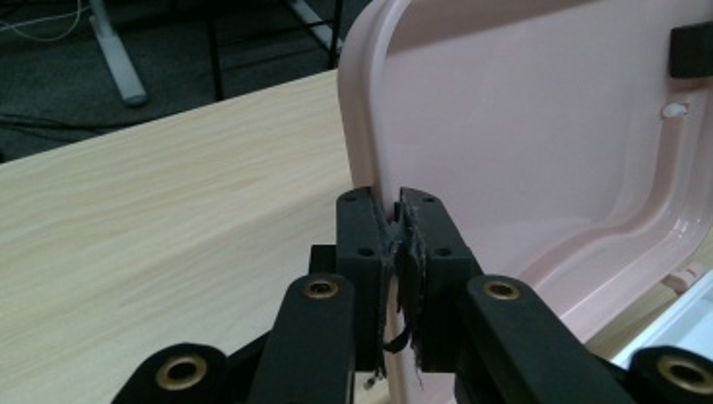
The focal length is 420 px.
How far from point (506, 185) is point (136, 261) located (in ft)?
0.895

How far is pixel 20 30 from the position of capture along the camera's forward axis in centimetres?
142.2

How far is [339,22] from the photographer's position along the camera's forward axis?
1.382 m

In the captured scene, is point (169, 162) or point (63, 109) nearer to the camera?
point (169, 162)

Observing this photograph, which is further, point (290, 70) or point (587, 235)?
point (290, 70)

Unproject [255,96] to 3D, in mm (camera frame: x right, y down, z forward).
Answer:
(-110, -115, 456)

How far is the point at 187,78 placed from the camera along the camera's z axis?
1.405m

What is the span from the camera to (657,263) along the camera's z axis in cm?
23.6

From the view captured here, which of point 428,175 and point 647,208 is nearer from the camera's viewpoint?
point 428,175

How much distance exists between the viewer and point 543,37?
177 mm

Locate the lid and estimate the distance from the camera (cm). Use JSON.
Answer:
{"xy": [539, 136], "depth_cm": 19.0}

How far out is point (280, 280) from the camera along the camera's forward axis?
32.5 centimetres

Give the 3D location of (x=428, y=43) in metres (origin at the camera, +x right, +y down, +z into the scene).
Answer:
(0.024, -0.054, 0.144)

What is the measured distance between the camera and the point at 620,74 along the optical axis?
20.3 centimetres

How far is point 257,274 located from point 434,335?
262mm

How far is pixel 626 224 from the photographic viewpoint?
240 mm

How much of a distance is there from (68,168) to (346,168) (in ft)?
0.809

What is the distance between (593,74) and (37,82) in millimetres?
1589
